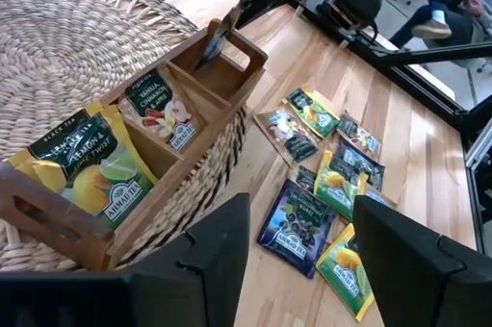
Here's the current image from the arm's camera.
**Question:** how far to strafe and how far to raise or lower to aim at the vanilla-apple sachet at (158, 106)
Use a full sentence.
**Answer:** The gripper is lined up with the vanilla-apple sachet at (158, 106) once it moves 4 inches left and 0 inches up.

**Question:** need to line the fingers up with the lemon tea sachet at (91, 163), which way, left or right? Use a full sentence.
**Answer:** Relative to my fingers, the lemon tea sachet at (91, 163) is on my left.

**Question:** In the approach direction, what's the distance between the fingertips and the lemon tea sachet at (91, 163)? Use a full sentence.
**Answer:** Measured along the approach axis, the fingertips are short of the lemon tea sachet at (91, 163) by 3 inches.

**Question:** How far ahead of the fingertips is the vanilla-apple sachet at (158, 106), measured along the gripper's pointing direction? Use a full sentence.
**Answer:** In the gripper's forward direction, the gap from the tips to the vanilla-apple sachet at (158, 106) measures 6 inches.

